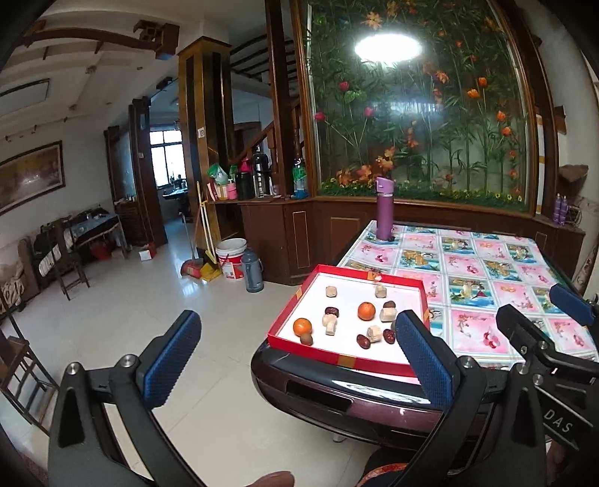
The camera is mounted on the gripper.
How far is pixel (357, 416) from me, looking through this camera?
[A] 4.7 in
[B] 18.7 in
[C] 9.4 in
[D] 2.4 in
[C]
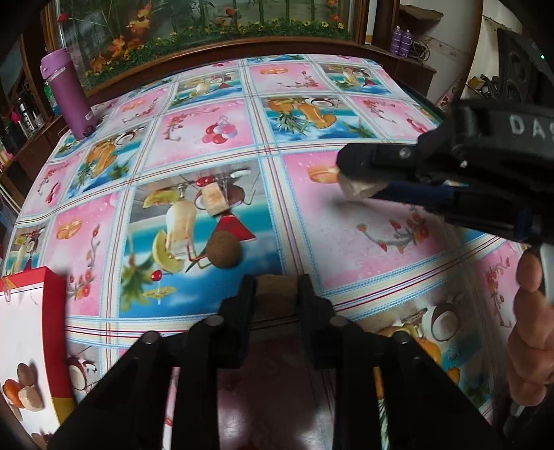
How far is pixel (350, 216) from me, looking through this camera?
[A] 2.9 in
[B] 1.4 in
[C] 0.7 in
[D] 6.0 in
[D]
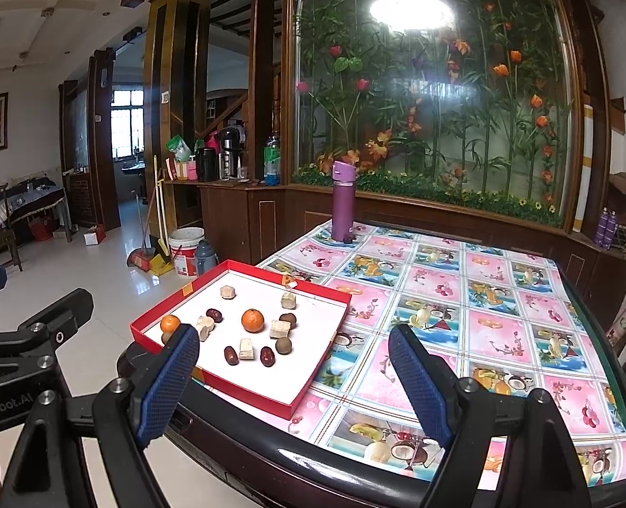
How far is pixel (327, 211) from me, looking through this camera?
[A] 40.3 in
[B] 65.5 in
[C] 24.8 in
[B]
